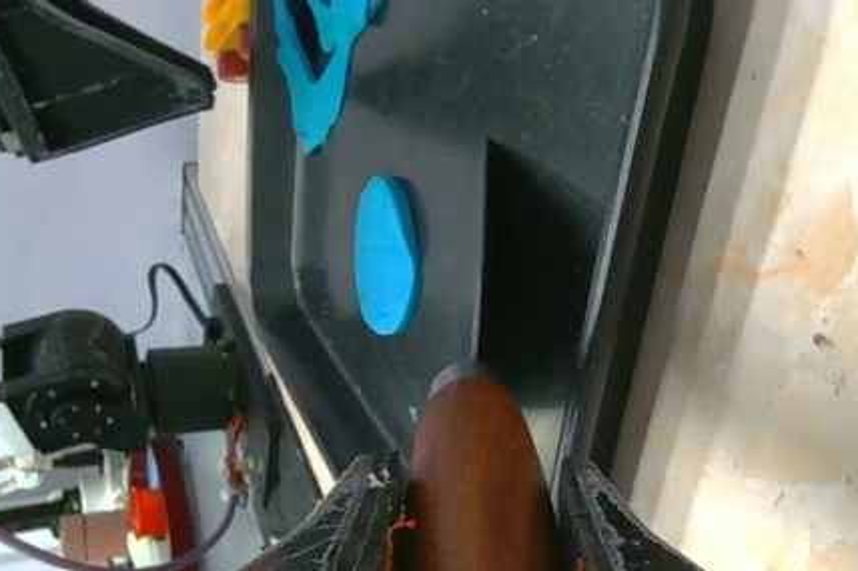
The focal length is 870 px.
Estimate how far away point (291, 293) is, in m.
0.496
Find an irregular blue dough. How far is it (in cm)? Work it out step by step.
Location: (383, 251)
Endpoints: (387, 177), (387, 335)
Span in pixels = 335 − 177 = 158 px
Physical span ≈ 6.4 cm
Depth = focal length × physical span ÷ span in pixels = 870 × 6.4 ÷ 158 = 35.2 cm
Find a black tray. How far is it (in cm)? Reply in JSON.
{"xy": [526, 61], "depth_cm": 24.9}
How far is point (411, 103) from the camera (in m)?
0.326
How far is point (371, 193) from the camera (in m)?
0.357
